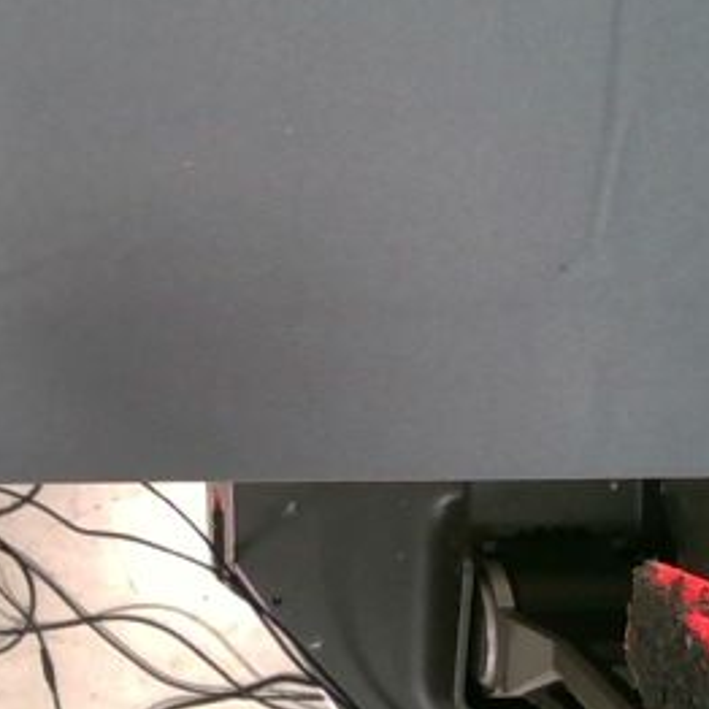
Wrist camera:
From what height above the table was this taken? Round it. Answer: 11 in
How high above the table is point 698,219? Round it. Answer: 0 in
